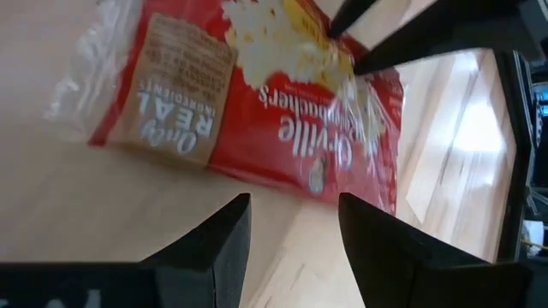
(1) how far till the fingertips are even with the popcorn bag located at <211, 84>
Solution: 0.5 inches
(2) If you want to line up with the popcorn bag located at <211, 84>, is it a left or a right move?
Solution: left
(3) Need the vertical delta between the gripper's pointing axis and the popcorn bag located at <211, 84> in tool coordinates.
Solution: 1.7 inches up
